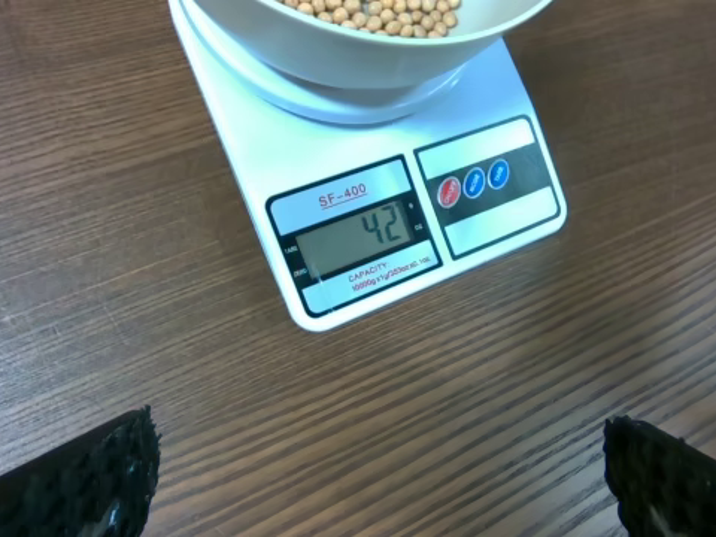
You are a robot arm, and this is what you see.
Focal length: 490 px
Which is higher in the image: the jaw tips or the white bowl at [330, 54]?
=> the white bowl at [330, 54]
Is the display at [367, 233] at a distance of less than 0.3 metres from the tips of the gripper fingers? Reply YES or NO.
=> YES
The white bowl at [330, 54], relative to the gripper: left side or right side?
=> left
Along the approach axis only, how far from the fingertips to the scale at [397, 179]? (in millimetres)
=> 148
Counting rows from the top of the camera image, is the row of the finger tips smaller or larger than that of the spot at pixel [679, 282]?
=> larger
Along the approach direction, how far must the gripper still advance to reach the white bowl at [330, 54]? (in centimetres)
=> 9.5
